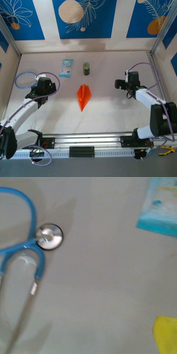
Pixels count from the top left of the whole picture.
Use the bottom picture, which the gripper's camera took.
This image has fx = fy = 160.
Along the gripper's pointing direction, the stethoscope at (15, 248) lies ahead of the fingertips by 0.167 metres.
